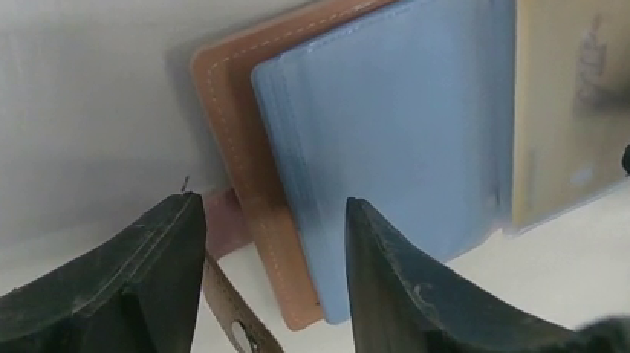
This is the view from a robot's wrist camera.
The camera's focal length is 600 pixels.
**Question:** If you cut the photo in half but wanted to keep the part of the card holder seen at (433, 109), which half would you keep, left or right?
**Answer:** Right

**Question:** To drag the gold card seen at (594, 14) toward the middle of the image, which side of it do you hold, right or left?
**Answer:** Left

